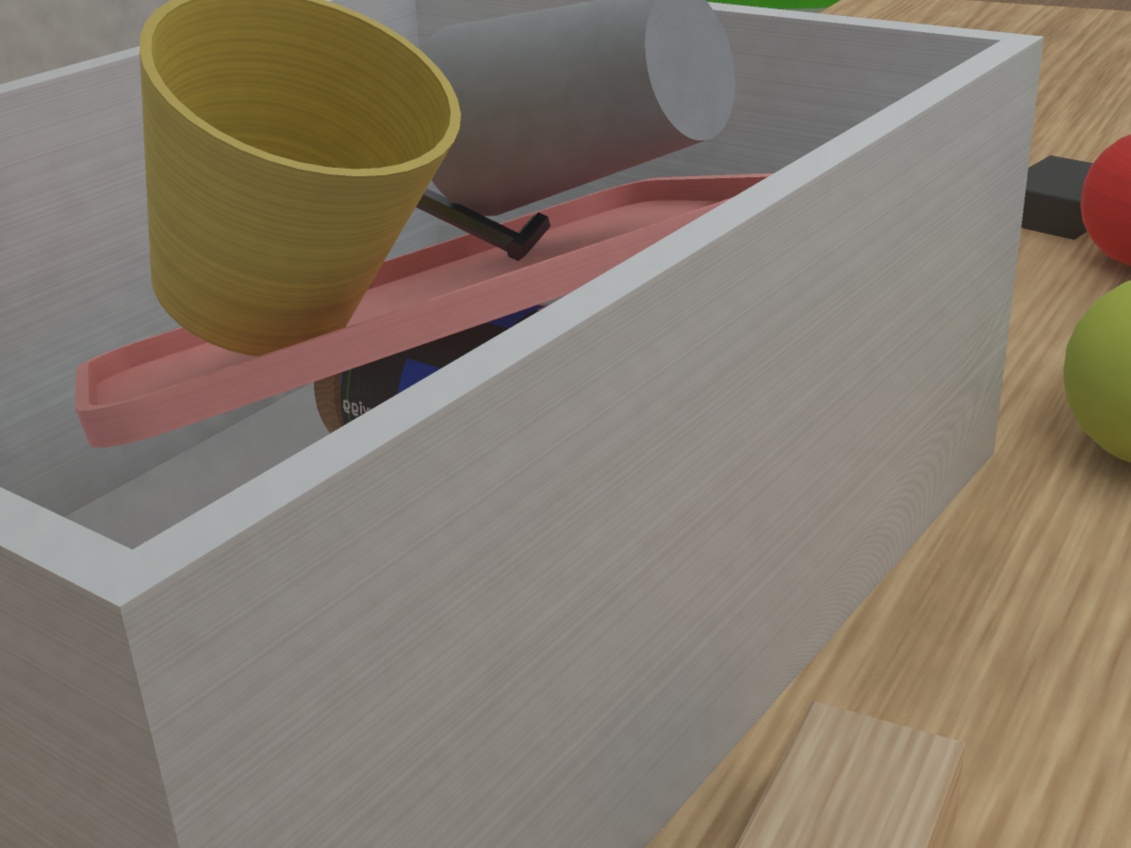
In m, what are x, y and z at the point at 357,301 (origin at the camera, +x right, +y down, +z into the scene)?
(-0.063, -0.037, 0.419)

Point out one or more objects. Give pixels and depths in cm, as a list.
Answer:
- cup [578,95]: 43.8 cm
- tray [388,295]: 50.0 cm

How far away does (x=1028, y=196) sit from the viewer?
77.5cm

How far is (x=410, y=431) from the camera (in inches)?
10.08

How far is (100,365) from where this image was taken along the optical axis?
0.497 metres

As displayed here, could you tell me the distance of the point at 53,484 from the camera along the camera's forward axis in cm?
54.5

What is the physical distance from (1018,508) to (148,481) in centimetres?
35.1

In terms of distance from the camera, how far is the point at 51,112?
1.648 ft

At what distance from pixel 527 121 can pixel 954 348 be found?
0.569 feet

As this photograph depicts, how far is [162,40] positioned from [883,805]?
0.928 ft

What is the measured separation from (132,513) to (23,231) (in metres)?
0.119

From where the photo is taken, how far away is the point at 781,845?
1.134ft

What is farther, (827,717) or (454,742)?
(827,717)

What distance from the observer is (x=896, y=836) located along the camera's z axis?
13.65 inches

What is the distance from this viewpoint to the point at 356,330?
1.285 feet

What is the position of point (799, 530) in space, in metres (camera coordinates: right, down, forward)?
(0.071, 0.032, 0.421)

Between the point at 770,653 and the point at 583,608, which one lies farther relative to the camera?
the point at 770,653

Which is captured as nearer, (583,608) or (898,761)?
(583,608)
